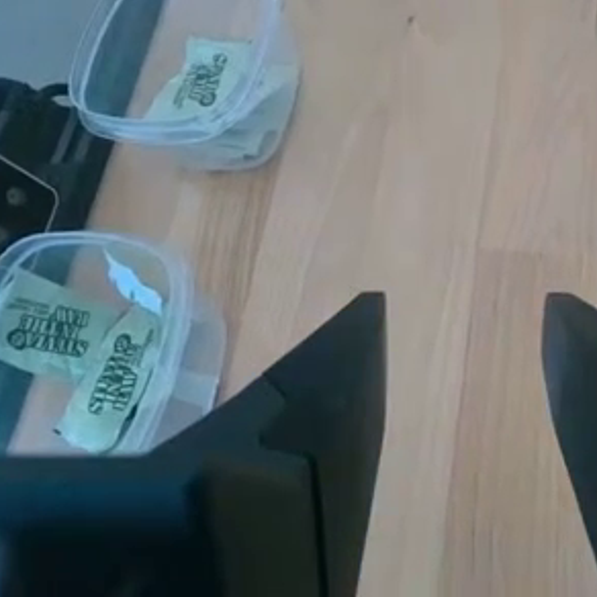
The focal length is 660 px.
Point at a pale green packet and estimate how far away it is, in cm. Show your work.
Pixel: (46, 322)
Opposite edges: (26, 371), (62, 289)
Apparent size = √((62 - 26)² + (371 - 289)²) = 90 px
True size ≈ 3.2 cm
Depth = focal length × true size / apparent size = 660 × 3.2 / 90 = 23.5 cm
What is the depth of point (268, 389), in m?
0.072
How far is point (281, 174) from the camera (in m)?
0.291
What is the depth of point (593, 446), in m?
0.083
